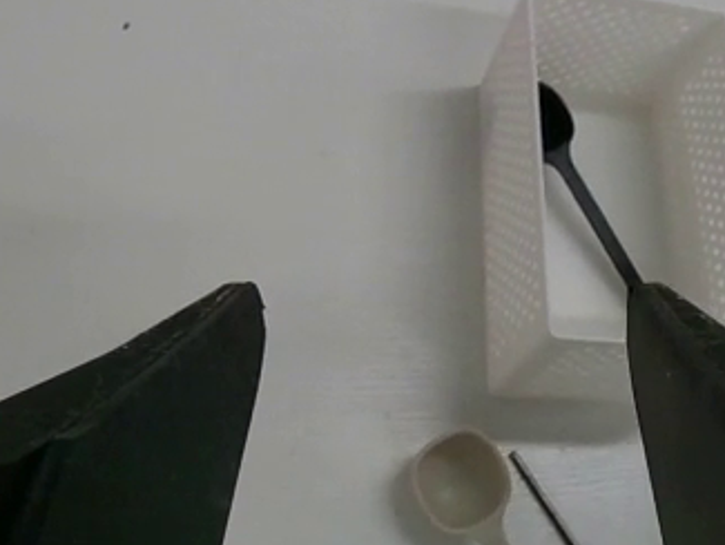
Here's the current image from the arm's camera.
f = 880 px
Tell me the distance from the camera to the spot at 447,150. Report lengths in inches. 20.1
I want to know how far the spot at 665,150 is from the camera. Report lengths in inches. 20.4
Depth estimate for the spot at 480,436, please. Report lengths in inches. 16.8
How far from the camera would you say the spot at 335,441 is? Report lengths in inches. 17.3
